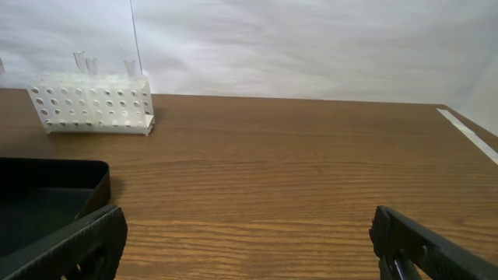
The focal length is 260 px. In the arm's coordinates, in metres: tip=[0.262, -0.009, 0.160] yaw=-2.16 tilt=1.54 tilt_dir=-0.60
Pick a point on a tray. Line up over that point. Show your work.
Tray: pixel (47, 194)
Spot straight below the gripper: below the picture
Offset right in the picture ≈ -0.252 m
Offset up in the picture ≈ 0.174 m
Picture right, in the arm's axes = (cos(yaw), sin(yaw)) = (cos(-2.16), sin(-2.16)) = (-0.556, -0.831)
Picture up, in the arm's axes = (-sin(yaw), cos(yaw)) = (0.831, -0.556)
Move = offset right × picture right + offset up × picture up = -0.252 × (-0.556, -0.831) + 0.174 × (0.831, -0.556) = (0.285, 0.113) m
Target = tip + move = (0.262, -0.009) + (0.285, 0.113) = (0.547, 0.104) m
Distance to move = √(0.285² + 0.113²) = 0.307 m
Already lined up (within 0.02 m)? 0.307 ≥ 0.02, so no
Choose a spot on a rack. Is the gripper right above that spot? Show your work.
Rack: pixel (92, 104)
Spot straight below the gripper: below the picture
Offset right in the picture ≈ -0.262 m
Offset up in the picture ≈ 0.328 m
Picture right, in the arm's axes = (cos(yaw), sin(yaw)) = (cos(-2.16), sin(-2.16)) = (-0.556, -0.831)
Picture up, in the arm's axes = (-sin(yaw), cos(yaw)) = (0.831, -0.556)
Move = offset right × picture right + offset up × picture up = -0.262 × (-0.556, -0.831) + 0.328 × (0.831, -0.556) = (0.418, 0.035) m
Target = tip + move = (0.262, -0.009) + (0.418, 0.035) = (0.680, 0.026) m
Distance to move = √(0.418² + 0.035²) = 0.419 m
Lined up (within 0.02 m)? 0.419 ≥ 0.02, so no
